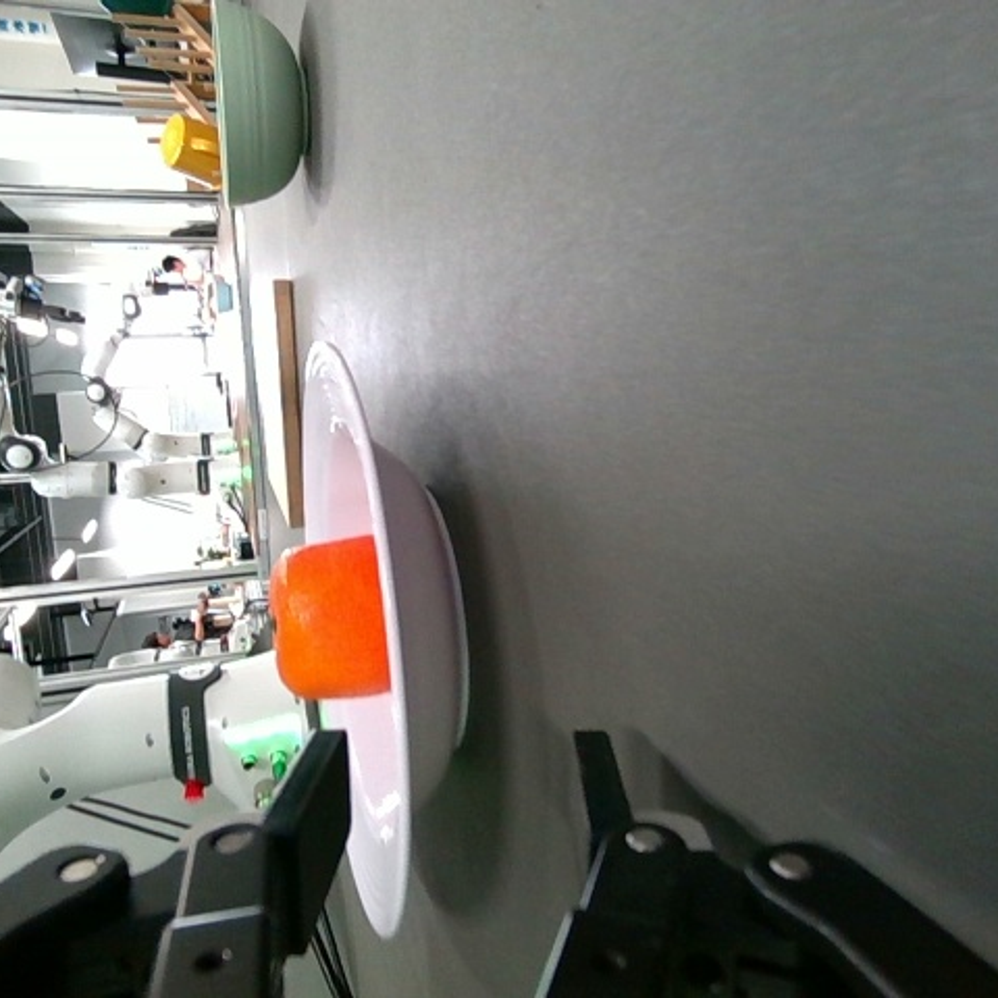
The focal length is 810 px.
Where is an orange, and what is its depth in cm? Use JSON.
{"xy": [331, 616], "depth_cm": 28.9}
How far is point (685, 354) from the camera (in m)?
0.135
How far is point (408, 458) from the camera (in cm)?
33.1
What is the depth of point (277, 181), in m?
0.562
